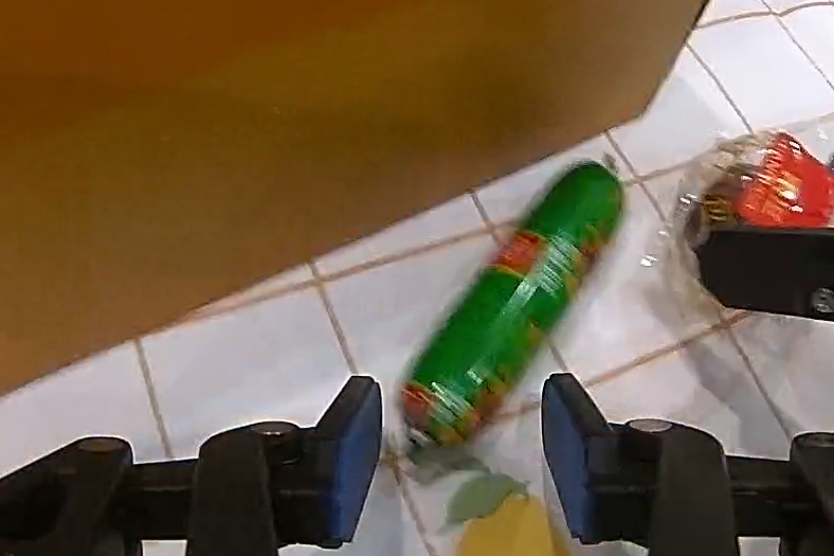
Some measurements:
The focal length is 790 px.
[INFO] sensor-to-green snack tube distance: 171 mm
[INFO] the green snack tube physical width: 20 mm
